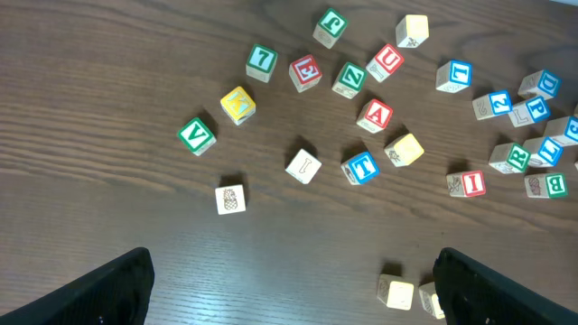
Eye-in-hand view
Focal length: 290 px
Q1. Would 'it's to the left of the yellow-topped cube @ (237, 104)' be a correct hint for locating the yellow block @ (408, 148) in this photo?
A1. no

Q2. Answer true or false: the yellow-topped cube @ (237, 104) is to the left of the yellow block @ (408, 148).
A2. true

